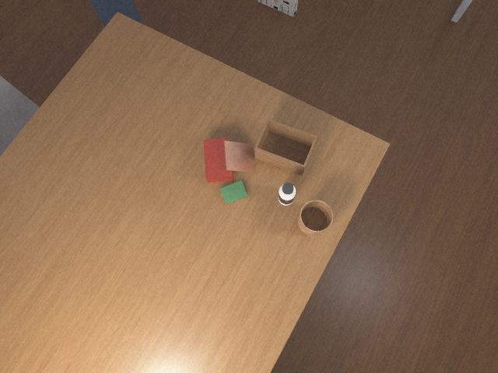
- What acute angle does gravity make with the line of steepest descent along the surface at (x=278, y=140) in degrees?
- roughly 89 degrees
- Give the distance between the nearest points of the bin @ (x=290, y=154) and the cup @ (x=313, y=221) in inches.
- roughly 3.7 in
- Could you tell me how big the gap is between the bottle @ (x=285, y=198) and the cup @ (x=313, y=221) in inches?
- roughly 1.4 in
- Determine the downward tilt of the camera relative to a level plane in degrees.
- roughly 73 degrees
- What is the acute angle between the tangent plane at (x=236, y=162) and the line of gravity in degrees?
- roughly 58 degrees
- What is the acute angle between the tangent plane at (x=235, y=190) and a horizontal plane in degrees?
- roughly 0 degrees
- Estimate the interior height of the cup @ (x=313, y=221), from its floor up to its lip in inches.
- roughly 2.9 in
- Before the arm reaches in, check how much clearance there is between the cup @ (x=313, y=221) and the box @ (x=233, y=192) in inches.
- roughly 6.1 in
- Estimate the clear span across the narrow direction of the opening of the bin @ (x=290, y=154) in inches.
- roughly 3.5 in
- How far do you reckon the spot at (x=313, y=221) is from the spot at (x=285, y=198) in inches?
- roughly 4.6 in
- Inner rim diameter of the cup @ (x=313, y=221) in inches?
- roughly 3.1 in
